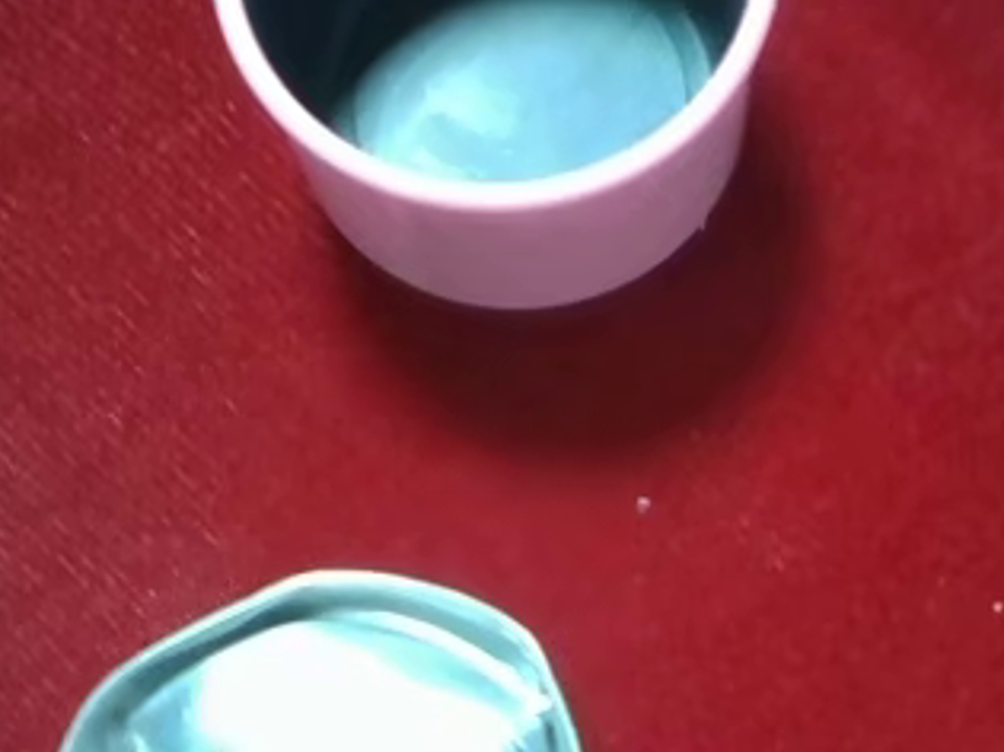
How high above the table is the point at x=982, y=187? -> approx. 0 cm
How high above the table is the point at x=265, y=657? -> approx. 14 cm
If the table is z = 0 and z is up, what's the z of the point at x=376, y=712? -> approx. 14 cm
